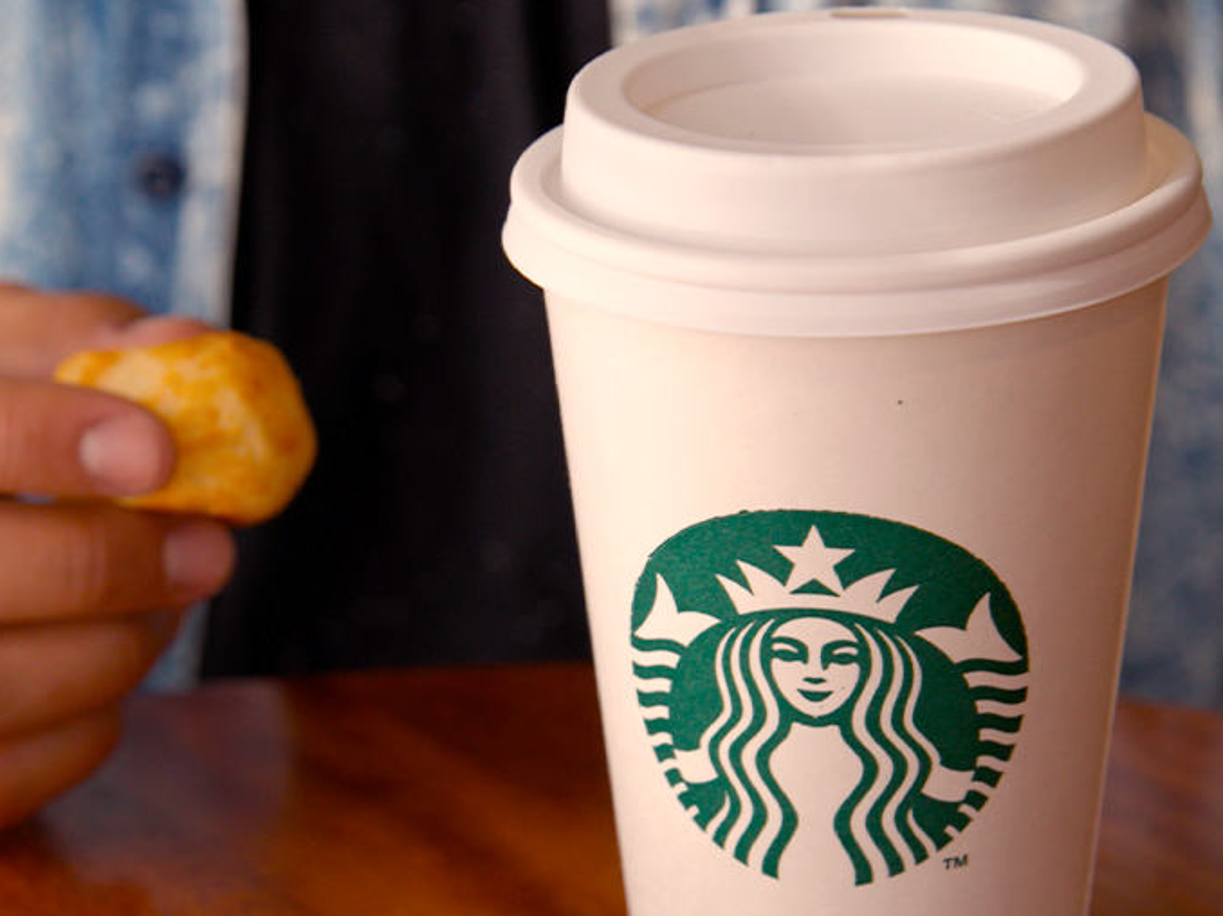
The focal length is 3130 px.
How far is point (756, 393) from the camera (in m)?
0.41
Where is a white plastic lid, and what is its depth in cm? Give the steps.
Position in the image: (854, 179)
Opposite edges: (514, 184), (1198, 166)
Apparent span = sqrt((1198 - 514)**2 + (184 - 166)**2) = 684 px
Real span ~ 8.9 cm
Depth = focal length * real span / apparent span = 3130 * 8.9 / 684 = 40.7 cm
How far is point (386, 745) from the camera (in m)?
0.60
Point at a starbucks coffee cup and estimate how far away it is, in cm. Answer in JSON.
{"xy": [855, 541], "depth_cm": 41.5}
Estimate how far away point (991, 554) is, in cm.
41.5
